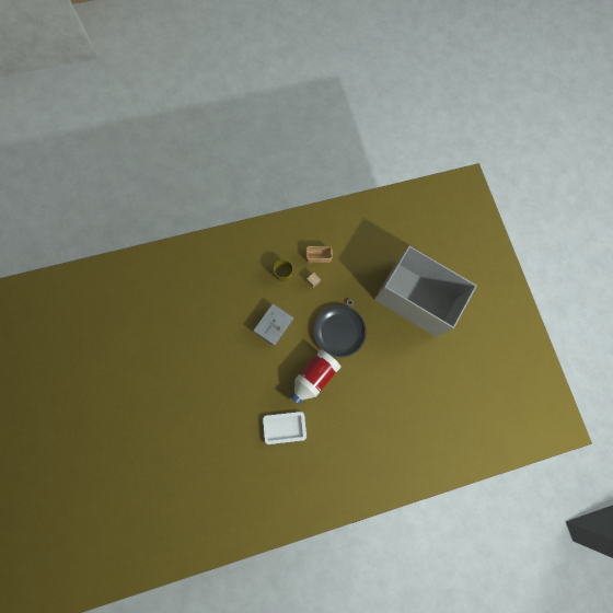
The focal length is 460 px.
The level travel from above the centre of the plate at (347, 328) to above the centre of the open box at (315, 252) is 20.6 centimeters.
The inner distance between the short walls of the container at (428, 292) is 17.7 centimeters.
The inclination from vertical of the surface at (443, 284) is 1 deg.
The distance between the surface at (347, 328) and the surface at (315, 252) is 21.7 centimeters.
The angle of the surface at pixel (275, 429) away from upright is 90 deg.
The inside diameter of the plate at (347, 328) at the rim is 12.3 centimeters.
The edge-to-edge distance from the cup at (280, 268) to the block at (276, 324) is 6.7 centimeters.
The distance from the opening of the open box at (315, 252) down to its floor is 2.5 centimeters.
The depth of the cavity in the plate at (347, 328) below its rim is 1.4 centimeters.
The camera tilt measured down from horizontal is 76 deg.
